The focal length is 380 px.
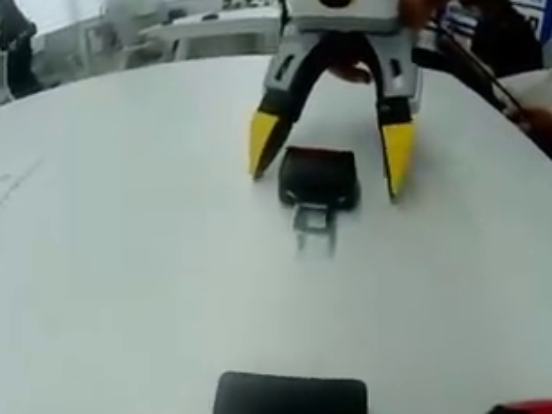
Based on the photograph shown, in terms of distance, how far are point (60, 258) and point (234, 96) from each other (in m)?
0.327

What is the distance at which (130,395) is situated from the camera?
142mm

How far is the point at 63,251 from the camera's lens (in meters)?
0.229

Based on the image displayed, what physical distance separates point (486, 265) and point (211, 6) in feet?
13.511

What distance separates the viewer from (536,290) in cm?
19.7

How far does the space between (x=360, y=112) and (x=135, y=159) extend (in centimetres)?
25.1

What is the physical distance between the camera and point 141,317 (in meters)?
0.179

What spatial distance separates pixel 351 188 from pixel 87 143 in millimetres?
300

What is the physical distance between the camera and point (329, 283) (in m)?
0.198

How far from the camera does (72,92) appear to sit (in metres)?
0.642

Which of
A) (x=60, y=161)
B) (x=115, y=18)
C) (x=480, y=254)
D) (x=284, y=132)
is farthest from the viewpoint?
(x=115, y=18)

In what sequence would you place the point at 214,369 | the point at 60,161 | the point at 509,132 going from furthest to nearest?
the point at 509,132 > the point at 60,161 > the point at 214,369

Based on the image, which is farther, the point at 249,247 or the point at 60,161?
the point at 60,161

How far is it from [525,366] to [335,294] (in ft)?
0.353

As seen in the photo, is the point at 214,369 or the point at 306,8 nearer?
the point at 214,369

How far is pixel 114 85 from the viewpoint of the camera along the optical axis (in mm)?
630

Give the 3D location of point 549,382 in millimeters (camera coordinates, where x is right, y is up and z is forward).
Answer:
(139, -76, 142)

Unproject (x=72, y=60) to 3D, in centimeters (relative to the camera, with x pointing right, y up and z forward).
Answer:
(-205.2, 170.2, 344.8)

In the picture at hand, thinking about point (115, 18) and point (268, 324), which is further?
point (115, 18)

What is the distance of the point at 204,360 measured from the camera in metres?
0.157

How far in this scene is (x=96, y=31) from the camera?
3386 millimetres

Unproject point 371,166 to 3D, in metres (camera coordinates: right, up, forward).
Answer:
(0.078, 0.036, 0.314)

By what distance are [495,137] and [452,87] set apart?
0.807 ft
